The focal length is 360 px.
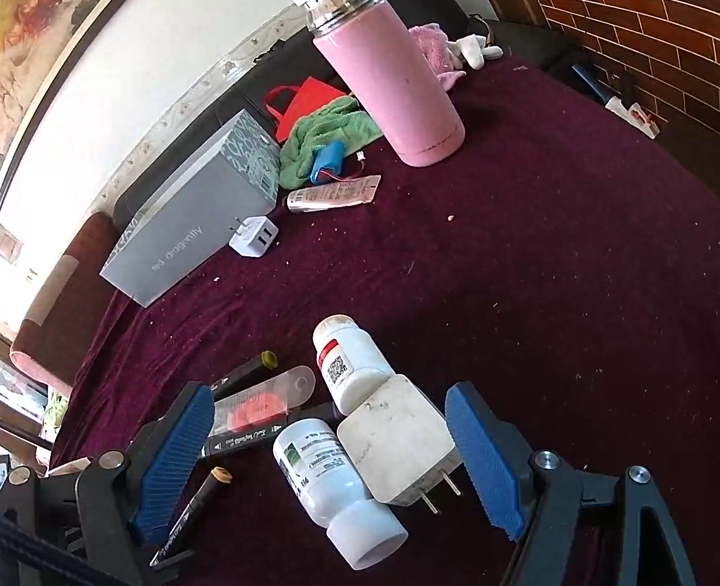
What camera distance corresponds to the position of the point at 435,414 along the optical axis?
5.52 inches

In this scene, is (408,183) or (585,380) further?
(408,183)

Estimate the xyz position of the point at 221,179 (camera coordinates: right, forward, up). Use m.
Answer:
(-0.149, 0.352, 0.124)

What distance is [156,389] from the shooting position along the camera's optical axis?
326 mm

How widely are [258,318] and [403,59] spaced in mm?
236

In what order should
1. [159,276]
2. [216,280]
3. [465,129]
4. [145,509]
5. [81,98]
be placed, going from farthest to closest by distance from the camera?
[81,98]
[159,276]
[216,280]
[465,129]
[145,509]

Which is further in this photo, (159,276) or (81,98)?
(81,98)

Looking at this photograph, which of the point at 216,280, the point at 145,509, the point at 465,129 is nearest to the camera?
the point at 145,509

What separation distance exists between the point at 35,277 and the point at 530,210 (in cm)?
284.8

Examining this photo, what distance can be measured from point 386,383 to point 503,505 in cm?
9.6

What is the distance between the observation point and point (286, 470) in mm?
154

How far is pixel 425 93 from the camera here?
23.5 centimetres

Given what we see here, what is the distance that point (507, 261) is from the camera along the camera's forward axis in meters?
0.189

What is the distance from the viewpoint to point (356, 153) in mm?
353

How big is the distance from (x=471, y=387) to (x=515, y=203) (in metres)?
0.148

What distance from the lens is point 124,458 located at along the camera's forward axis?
2.55 inches

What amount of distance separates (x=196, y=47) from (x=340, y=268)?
1.494 m

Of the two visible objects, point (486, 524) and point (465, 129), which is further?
point (465, 129)

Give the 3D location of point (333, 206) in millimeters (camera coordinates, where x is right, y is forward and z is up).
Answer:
(-24, 322, 79)

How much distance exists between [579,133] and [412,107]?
0.126 metres

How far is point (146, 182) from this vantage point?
135.4cm

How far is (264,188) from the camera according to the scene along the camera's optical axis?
0.385m

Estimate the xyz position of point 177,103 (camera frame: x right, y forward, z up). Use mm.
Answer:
(-804, 1287, 860)
